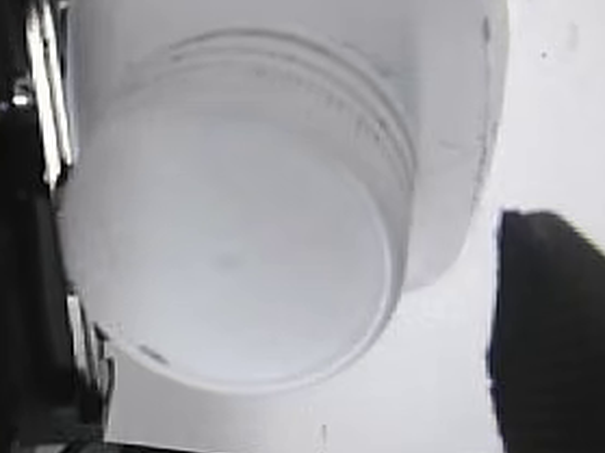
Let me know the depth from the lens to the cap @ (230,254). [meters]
about 0.115 m
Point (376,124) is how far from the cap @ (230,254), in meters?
about 0.021 m
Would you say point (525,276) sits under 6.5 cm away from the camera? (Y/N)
N
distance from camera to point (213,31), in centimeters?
about 12.3 cm
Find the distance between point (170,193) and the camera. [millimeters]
about 112 mm
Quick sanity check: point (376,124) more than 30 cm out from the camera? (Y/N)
N
